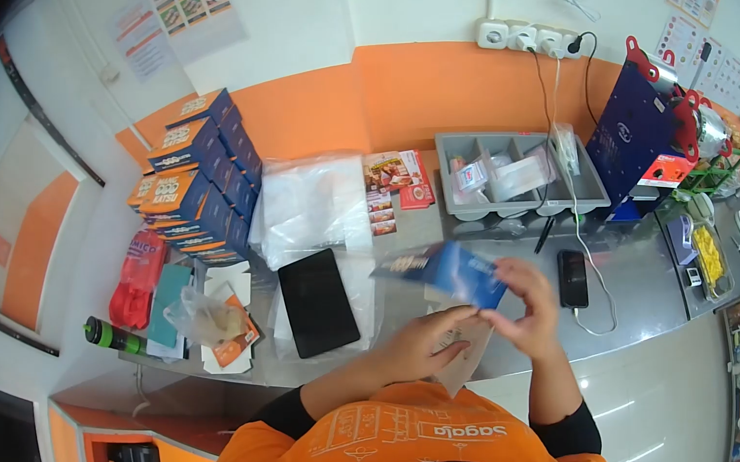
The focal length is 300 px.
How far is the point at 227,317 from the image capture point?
70.9 centimetres

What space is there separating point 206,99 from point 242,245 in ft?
1.426

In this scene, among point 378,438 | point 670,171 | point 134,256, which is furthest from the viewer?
point 134,256

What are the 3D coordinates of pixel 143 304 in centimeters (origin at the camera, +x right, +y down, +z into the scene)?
(-78.9, 23.3, 78.1)

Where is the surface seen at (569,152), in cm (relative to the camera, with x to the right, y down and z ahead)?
(60.8, -25.4, 74.7)

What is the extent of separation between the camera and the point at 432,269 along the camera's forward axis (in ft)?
1.137

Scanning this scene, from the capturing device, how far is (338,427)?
267 mm

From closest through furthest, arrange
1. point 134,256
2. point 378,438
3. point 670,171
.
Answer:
point 378,438, point 670,171, point 134,256

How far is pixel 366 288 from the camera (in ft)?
2.373

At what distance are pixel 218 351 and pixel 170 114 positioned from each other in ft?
2.260

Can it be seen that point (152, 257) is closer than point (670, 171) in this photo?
No

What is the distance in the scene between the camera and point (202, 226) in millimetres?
649

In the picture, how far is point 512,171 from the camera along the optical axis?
0.748 meters

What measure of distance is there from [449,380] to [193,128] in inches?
29.06

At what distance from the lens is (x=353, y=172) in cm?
86.1

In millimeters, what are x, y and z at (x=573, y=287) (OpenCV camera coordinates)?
(520, 141, 625)

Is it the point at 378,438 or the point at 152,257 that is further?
the point at 152,257

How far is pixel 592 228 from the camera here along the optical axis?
2.468 feet

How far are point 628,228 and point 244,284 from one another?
121.7 cm

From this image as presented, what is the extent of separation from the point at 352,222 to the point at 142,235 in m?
0.827

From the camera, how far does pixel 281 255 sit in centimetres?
80.1

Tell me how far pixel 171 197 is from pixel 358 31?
0.624 metres
